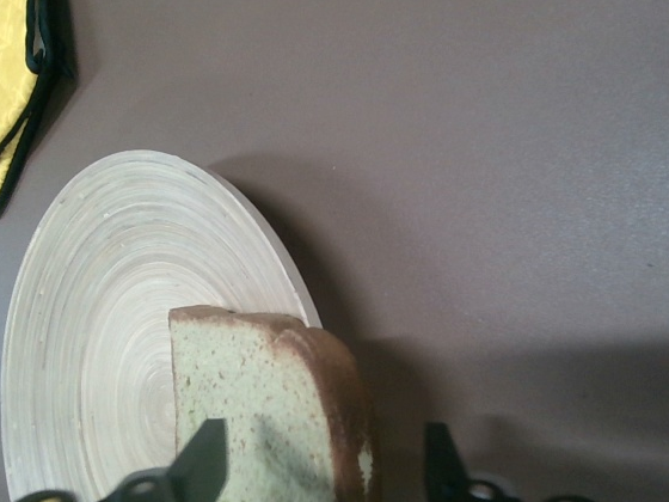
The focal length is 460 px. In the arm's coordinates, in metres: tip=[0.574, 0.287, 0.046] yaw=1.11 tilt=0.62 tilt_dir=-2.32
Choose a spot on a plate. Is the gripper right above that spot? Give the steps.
Plate: at (147, 236)
Spot straight below the gripper: (328, 445)
Gap right in the picture ≈ -0.153 m
Gap up in the picture ≈ 0.092 m
Picture right, in the arm's axes = (cos(yaw), sin(yaw)) = (cos(1.11), sin(1.11)) = (0.445, 0.896)
Picture up, in the arm's axes = (-sin(yaw), cos(yaw)) = (-0.896, 0.445)
Move = gap right × picture right + gap up × picture up = -0.153 × (0.445, 0.896) + 0.092 × (-0.896, 0.445) = (-0.151, -0.096) m
Goal = tip + move = (0.574, 0.287) + (-0.151, -0.096) = (0.423, 0.191) m
Length of the move = √((-0.151)² + (-0.096)²) = 0.179 m
Lined up (within 0.02 m)? 0.179 ≥ 0.02, so no
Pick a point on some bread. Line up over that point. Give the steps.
Bread: at (299, 501)
Spot straight below the gripper: (328, 445)
Gap right in the picture ≈ -0.007 m
Gap up in the picture ≈ -0.018 m
Picture right, in the arm's axes = (cos(yaw), sin(yaw)) = (cos(1.11), sin(1.11)) = (0.445, 0.896)
Picture up, in the arm's axes = (-sin(yaw), cos(yaw)) = (-0.896, 0.445)
Move = gap right × picture right + gap up × picture up = -0.007 × (0.445, 0.896) + (-0.018) × (-0.896, 0.445) = (0.013, -0.014) m
Goal = tip + move = (0.574, 0.287) + (0.013, -0.014) = (0.587, 0.273) m
Length of the move = √(0.013² + (-0.014)²) = 0.019 m
Lined up to begin with (within 0.02 m)? 0.019 < 0.02, so yes
